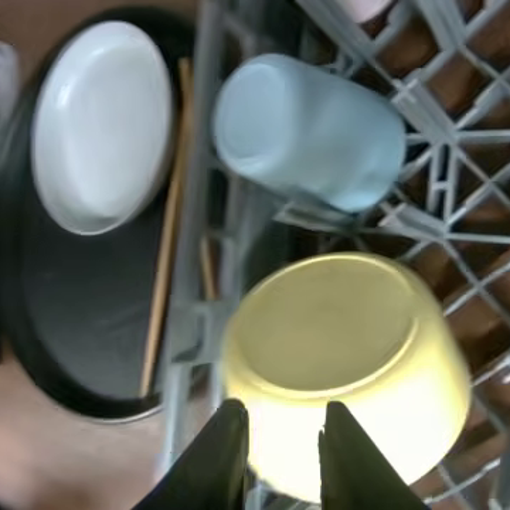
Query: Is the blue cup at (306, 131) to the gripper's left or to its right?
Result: Right
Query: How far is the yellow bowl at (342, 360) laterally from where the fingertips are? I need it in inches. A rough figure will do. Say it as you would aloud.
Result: Right by one inch
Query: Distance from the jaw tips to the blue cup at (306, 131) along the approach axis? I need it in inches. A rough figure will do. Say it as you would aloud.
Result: Five inches
